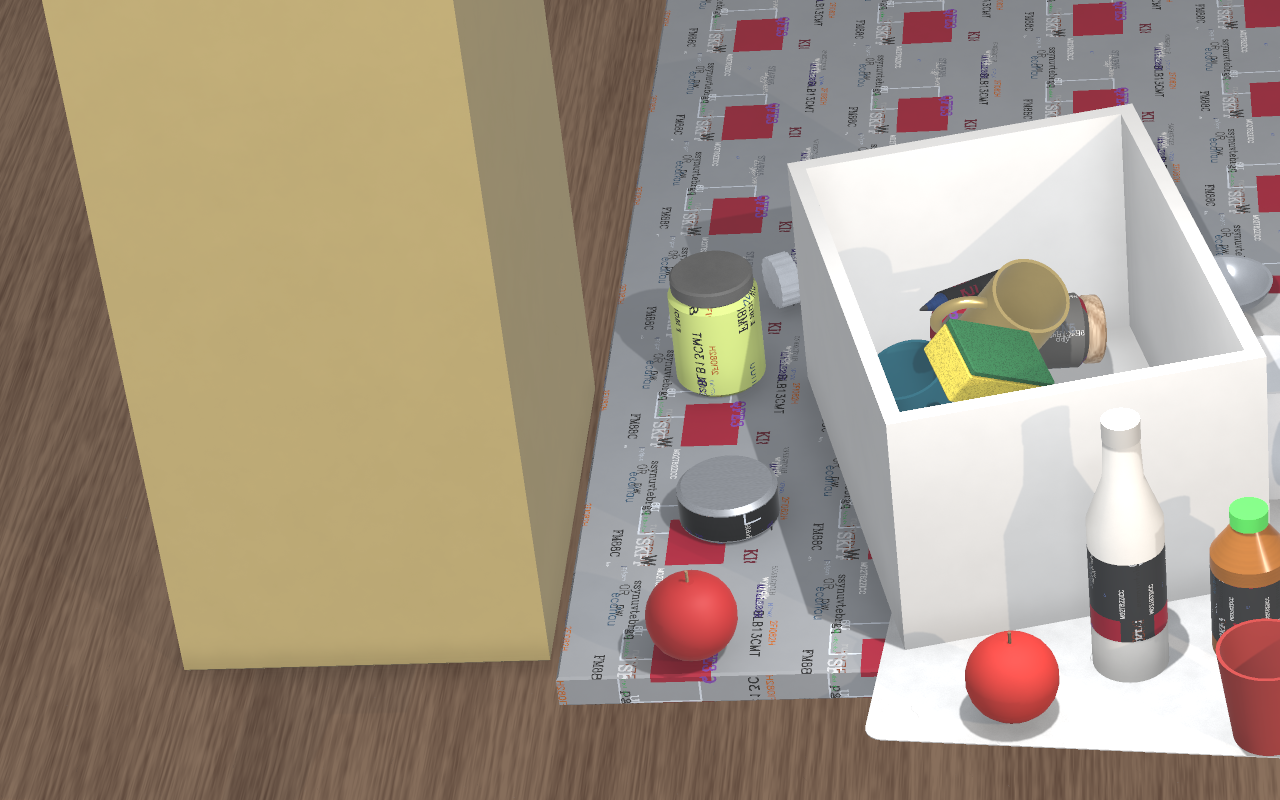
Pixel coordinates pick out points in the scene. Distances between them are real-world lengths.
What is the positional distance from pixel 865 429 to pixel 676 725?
4.261 ft

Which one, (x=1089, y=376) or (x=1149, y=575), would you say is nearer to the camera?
(x=1149, y=575)

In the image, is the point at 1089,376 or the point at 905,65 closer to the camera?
the point at 1089,376

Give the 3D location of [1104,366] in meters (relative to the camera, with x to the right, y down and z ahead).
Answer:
(0.403, -0.029, 3.532)

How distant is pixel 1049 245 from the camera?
351.9cm

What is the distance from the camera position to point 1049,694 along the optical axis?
3125 millimetres

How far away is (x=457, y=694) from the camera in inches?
180.13

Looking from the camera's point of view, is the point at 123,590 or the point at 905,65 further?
the point at 123,590

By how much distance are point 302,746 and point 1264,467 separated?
1.62 metres

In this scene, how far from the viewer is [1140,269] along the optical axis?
11.448ft

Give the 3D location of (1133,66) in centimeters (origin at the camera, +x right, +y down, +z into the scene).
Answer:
(47.9, -32.3, 395.1)

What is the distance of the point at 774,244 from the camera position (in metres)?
3.75

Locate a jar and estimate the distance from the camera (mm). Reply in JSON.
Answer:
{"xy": [716, 324], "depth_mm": 3510}

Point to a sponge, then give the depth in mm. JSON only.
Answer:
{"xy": [985, 360], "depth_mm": 3198}

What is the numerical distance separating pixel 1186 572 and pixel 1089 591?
120mm

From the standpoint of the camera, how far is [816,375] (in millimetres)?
3504

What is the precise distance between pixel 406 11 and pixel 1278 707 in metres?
1.44

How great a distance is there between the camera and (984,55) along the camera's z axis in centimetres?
399.7

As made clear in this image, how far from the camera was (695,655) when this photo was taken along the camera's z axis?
3232 millimetres
